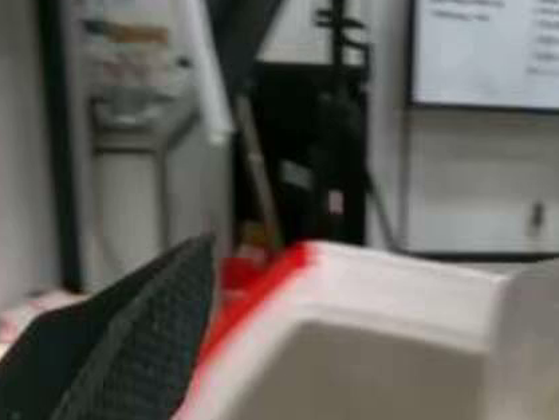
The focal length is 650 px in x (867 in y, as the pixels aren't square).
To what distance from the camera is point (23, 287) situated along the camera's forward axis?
125.2 cm

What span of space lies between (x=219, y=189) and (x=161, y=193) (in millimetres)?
738

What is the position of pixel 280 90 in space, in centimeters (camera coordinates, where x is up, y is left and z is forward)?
(34.3, -1.5, 256.5)

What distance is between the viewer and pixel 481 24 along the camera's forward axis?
220.2 cm

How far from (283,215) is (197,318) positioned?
2521 millimetres

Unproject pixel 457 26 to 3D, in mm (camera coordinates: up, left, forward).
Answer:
(485, -620, 2213)

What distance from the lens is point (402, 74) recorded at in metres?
2.414

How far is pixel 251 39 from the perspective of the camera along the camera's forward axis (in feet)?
3.712

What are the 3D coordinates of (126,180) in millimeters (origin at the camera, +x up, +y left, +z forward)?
(53, 354, 1687)

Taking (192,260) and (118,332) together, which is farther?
(192,260)

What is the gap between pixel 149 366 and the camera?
3.90 inches

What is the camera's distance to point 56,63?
126.0 cm

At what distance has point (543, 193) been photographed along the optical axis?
8.365ft

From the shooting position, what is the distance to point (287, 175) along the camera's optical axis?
8.565 ft

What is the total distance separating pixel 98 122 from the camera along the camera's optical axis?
65.71 inches

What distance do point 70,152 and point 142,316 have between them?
4.133ft

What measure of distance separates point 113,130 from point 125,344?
5.345 ft

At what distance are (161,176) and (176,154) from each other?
0.140 meters

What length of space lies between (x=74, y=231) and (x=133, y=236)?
14.83 inches
